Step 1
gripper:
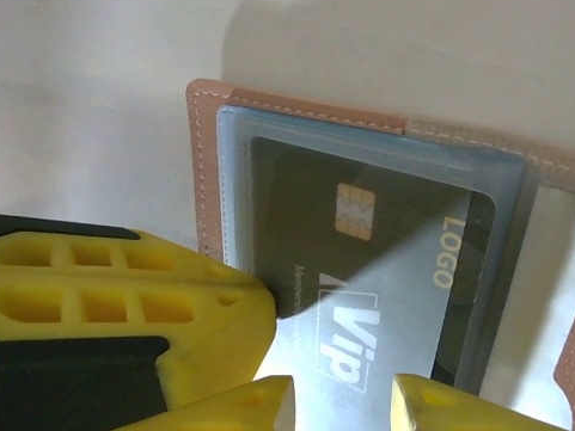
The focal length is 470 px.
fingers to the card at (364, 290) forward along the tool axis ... 17 mm.
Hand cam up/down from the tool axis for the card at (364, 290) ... Up.
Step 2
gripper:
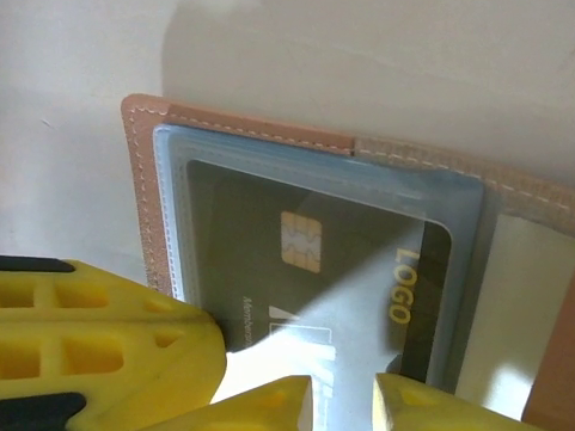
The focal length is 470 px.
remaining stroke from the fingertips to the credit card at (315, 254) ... 5 mm.
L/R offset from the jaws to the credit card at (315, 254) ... 5 mm left.
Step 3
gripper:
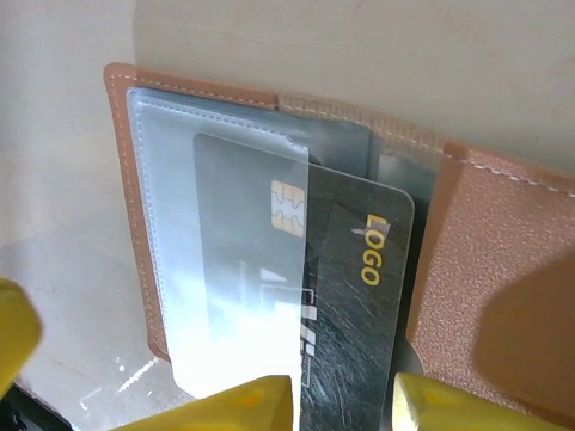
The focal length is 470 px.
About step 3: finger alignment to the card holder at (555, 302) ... 35 mm right / 26 mm up.
